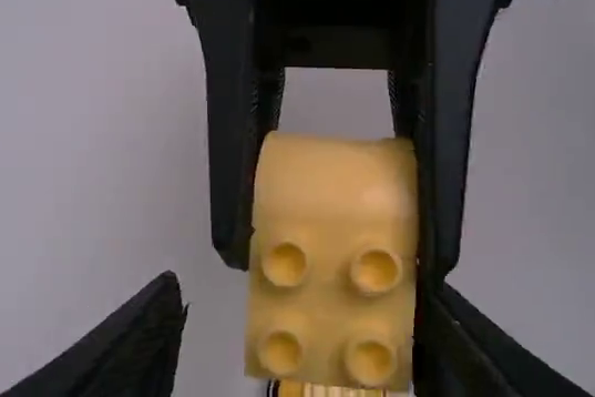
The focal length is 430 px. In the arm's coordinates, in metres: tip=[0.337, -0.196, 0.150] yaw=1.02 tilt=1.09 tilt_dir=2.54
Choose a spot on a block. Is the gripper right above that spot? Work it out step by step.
Block: pixel (334, 215)
Where the gripper would land: (295, 293)
Error right in the picture ≈ 0.004 m
Error up in the picture ≈ 0.006 m
Picture right, in the arm's axes = (cos(yaw), sin(yaw)) = (cos(1.02), sin(1.02)) = (0.523, 0.852)
Picture up, in the arm's axes = (-sin(yaw), cos(yaw)) = (-0.852, 0.523)
Move = error right × picture right + error up × picture up = 0.004 × (0.523, 0.852) + 0.006 × (-0.852, 0.523) = (-0.003, 0.007) m
Goal = tip + move = (0.337, -0.196) + (-0.003, 0.007) = (0.334, -0.189) m
Distance to move = √((-0.003)² + 0.007²) = 0.008 m
Lined up (within 0.02 m)? 0.008 < 0.02, so yes
